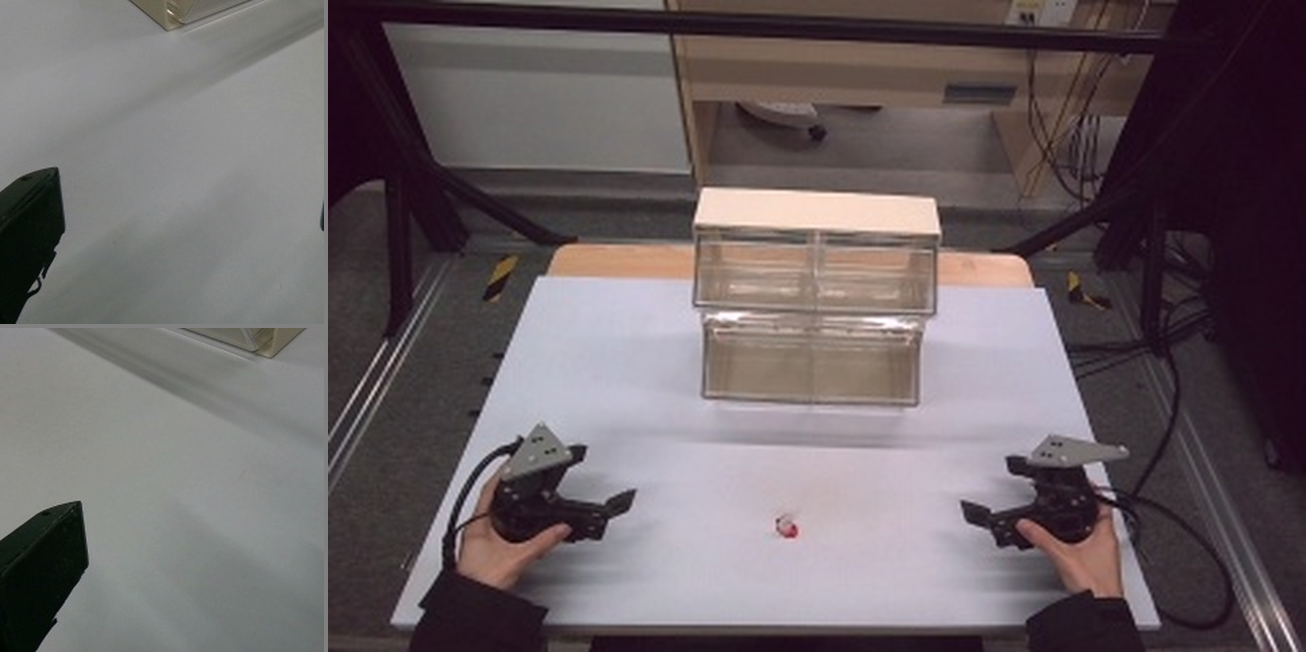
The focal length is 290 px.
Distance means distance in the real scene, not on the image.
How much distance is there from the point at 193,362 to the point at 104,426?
0.08 meters

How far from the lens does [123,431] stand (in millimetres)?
189

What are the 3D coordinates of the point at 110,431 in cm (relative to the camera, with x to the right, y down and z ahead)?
(-3.2, -3.7, 19.2)

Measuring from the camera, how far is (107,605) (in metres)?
0.13

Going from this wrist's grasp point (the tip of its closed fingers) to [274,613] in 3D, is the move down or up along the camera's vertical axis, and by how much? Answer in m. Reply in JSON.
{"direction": "down", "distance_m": 0.042}

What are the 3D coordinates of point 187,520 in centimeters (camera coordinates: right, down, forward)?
(1.2, 1.5, 14.2)

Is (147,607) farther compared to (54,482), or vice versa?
(54,482)

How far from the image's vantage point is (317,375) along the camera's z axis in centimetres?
17.1

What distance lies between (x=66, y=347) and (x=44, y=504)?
0.17 metres

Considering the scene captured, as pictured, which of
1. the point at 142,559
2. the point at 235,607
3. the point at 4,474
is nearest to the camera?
the point at 235,607

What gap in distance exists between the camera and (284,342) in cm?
18.9

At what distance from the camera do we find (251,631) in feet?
0.35

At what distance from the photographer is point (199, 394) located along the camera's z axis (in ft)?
0.62

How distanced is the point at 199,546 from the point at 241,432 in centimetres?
7.1

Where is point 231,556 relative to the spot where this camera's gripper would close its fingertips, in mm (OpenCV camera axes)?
(7, 23, 16)

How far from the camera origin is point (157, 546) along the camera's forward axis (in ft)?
0.46

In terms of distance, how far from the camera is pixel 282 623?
106 millimetres

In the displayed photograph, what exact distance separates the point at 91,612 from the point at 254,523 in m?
0.08

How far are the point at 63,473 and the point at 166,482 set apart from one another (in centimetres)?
6.5

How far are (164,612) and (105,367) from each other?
190 mm

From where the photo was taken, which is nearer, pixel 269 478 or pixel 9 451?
pixel 269 478

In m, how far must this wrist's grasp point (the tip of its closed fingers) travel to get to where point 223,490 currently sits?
0.04

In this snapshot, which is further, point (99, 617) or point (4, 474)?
point (4, 474)

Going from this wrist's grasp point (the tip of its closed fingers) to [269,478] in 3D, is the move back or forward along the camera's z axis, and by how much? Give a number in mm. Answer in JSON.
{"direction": "forward", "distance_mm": 31}

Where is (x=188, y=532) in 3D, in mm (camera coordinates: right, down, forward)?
(13, 20, 138)

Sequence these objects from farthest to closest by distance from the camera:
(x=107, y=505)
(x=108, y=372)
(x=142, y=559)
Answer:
(x=108, y=372), (x=107, y=505), (x=142, y=559)

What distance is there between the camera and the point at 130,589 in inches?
5.17
